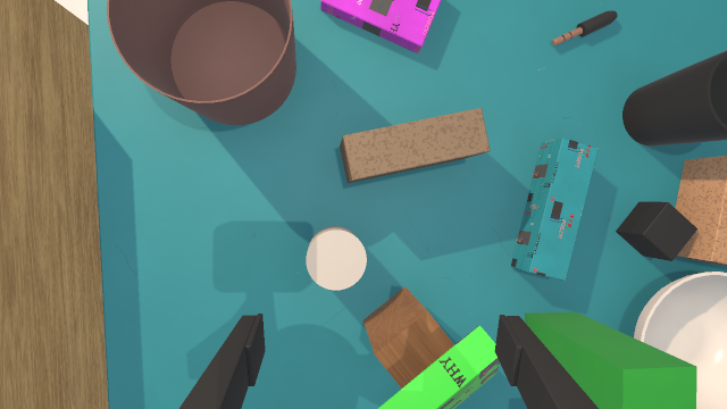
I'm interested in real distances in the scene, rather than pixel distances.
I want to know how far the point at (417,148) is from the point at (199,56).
20.8 cm.
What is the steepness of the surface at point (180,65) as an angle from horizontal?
0°.
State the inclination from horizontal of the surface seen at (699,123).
88°.
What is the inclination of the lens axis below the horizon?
85°.
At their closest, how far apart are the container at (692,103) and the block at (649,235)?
5.3 cm.
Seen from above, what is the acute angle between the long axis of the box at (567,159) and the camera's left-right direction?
76°.
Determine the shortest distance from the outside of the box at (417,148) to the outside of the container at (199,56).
6.0 cm.
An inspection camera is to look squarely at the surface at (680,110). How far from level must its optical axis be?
3°.
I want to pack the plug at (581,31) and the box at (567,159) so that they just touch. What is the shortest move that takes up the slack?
9.1 cm.
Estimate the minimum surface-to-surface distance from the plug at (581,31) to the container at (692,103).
6.7 cm.
